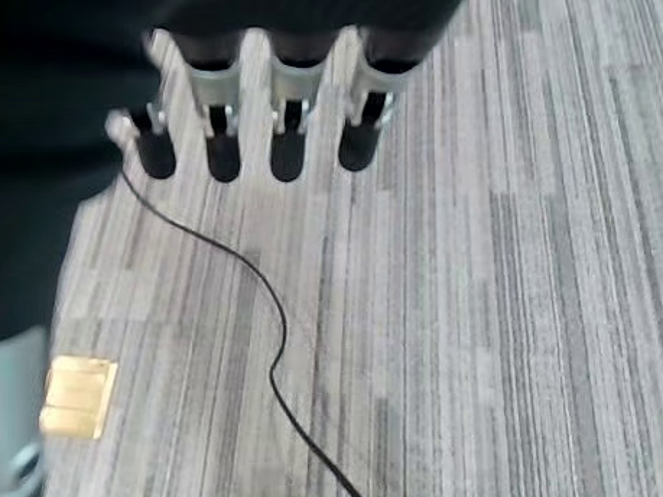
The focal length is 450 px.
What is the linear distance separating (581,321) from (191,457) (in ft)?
1.839

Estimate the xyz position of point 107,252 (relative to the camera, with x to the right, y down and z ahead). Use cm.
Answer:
(-37.9, 0.6, 72.9)

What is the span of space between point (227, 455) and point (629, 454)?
1.623ft

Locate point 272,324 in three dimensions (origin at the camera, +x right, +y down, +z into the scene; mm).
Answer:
(-89, 115, 679)

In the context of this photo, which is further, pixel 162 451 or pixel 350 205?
pixel 350 205

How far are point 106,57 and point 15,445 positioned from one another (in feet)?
0.191

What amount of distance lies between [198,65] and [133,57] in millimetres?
70

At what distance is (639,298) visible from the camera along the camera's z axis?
2.251ft

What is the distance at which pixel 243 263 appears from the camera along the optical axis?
0.719 meters

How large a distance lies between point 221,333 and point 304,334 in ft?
0.410

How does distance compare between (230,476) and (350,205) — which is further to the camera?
(350,205)

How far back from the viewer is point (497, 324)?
67.7cm

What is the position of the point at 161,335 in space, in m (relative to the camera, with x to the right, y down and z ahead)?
(-0.262, 0.135, 0.670)

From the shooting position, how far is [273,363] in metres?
0.655

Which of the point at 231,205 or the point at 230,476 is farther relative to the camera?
the point at 231,205

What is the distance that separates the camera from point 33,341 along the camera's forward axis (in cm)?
6.2

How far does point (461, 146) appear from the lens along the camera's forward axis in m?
0.798

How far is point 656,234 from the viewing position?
2.373 ft

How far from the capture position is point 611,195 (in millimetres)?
752

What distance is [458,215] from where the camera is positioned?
748mm

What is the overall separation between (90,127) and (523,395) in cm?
67.7
